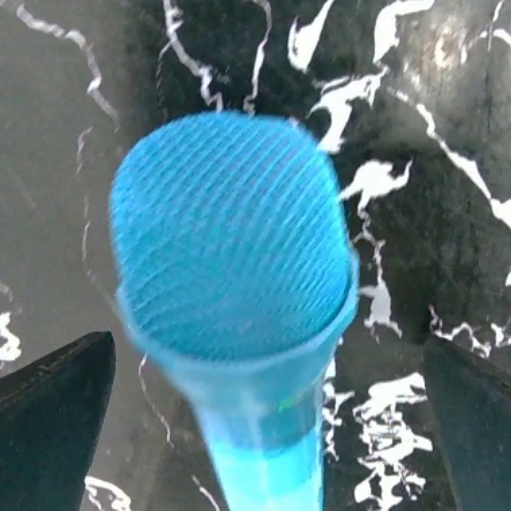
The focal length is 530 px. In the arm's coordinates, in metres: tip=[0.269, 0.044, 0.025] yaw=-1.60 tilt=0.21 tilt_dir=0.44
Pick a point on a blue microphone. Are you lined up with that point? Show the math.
Blue microphone: pixel (237, 264)
Spot straight below the gripper: (267, 347)
Gap right in the image ≈ -0.001 m
Gap up in the image ≈ 0.056 m
Image right, in the arm's axes = (cos(yaw), sin(yaw)) = (cos(-1.60), sin(-1.60)) = (-0.029, -1.000)
Image up, in the arm's axes = (-sin(yaw), cos(yaw)) = (1.000, -0.029)
Move = gap right · image right + gap up · image up = -0.001 · (-0.029, -1.000) + 0.056 · (1.000, -0.029) = (0.056, -0.001) m
New position = tip + move = (0.269, 0.044) + (0.056, -0.001) = (0.325, 0.043) m
Distance to move = √(0.056² + (-0.001)²) = 0.056 m
Lined up (within 0.02 m)? 0.056 ≥ 0.02, so no
